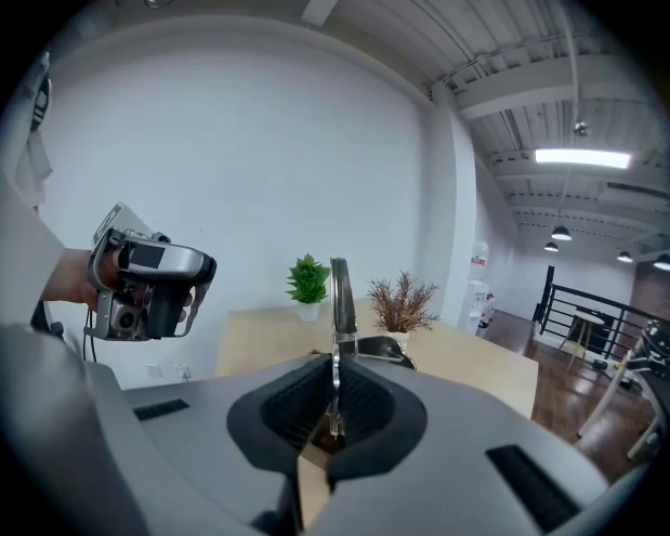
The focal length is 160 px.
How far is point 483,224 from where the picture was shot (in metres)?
2.206

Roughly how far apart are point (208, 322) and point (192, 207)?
1.883ft

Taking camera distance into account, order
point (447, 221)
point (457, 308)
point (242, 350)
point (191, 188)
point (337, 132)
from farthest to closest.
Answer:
point (457, 308), point (447, 221), point (337, 132), point (191, 188), point (242, 350)

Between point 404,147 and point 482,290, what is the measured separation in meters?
1.836

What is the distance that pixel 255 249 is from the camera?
30.28 inches

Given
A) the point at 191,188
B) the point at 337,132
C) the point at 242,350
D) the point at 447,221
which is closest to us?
the point at 242,350

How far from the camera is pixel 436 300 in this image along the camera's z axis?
130.6cm

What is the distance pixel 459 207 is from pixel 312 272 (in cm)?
138.0

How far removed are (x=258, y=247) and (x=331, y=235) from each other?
16.36 inches

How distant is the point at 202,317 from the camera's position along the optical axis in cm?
68.2

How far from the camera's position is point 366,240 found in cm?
107.2

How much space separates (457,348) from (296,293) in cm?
71.1

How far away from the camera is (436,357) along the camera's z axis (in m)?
0.474

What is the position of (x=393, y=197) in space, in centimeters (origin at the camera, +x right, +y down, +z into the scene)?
(43.2, -52.3, 112.4)

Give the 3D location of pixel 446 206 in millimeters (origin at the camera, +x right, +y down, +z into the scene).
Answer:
(961, -539, 1210)

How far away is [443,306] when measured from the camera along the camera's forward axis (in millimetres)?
1271

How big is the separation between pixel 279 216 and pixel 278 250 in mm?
179

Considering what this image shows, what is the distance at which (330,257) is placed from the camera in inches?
38.15

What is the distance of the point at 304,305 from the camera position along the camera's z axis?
700mm

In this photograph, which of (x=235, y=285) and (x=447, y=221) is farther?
(x=447, y=221)

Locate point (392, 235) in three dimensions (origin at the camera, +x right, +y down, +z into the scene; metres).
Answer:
(0.428, -0.244, 1.175)

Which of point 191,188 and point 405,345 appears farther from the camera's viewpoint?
point 191,188

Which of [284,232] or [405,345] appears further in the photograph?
[284,232]
